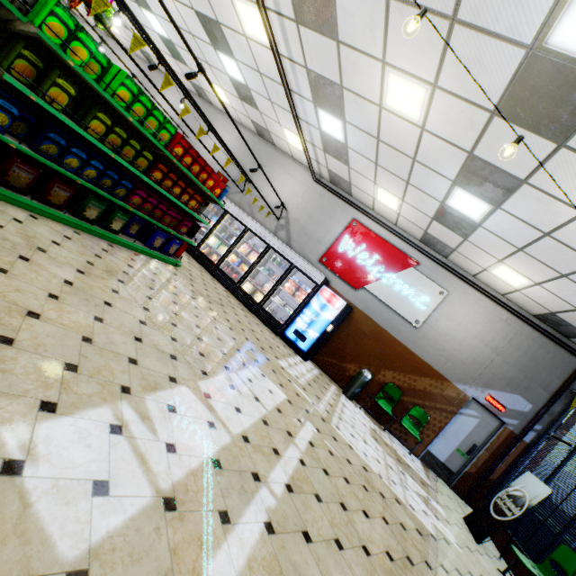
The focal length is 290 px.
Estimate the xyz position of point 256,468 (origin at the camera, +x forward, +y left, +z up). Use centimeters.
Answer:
(275, 30, -172)

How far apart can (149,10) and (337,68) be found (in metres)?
7.29

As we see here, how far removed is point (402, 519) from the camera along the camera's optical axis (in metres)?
4.04

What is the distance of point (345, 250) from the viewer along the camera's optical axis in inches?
369

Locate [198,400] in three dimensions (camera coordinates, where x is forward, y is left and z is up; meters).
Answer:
(3.01, 0.94, -1.18)

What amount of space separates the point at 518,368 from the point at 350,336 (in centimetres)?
446

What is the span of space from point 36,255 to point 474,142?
6.08 meters

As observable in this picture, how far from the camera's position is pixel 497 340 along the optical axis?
795cm

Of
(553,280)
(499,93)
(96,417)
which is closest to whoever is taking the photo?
(96,417)

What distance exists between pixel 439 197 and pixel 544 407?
20.1ft

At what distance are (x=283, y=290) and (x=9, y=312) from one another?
22.6 feet

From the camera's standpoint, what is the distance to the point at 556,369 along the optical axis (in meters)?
7.50

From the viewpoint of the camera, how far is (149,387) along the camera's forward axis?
265 cm

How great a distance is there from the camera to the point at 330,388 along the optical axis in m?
7.79

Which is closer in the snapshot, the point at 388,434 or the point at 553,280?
the point at 553,280

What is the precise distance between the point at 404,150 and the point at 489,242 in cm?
281

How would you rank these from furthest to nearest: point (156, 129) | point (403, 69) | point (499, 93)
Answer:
point (156, 129) → point (403, 69) → point (499, 93)

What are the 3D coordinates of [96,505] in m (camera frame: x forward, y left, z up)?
(1.55, 1.03, -1.17)

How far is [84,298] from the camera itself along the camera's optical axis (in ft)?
10.3

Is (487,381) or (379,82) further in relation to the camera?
(487,381)

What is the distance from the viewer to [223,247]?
31.9ft

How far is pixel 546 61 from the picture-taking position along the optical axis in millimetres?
2971

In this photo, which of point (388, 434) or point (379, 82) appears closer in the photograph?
point (379, 82)
